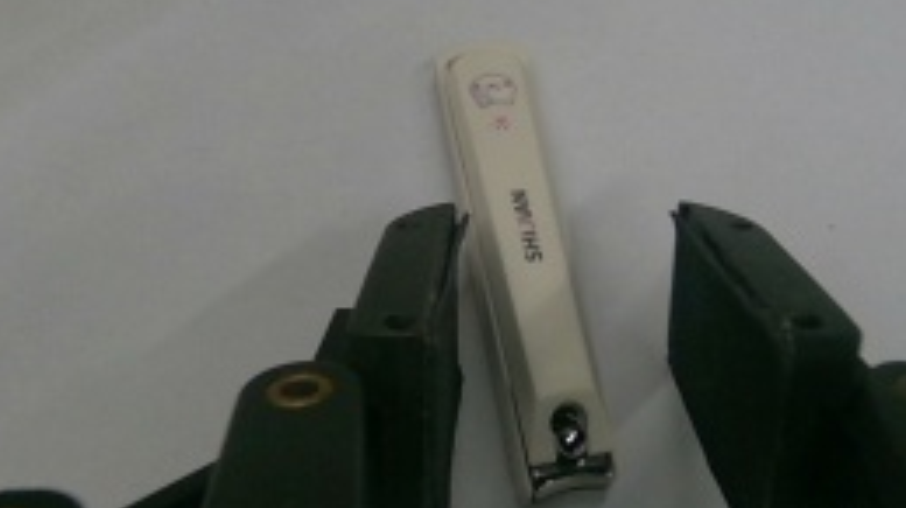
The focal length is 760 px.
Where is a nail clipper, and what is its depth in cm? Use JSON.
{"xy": [526, 268], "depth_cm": 10.4}
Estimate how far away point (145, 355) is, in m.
0.11
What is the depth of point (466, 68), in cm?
12.2
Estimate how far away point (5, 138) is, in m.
0.12
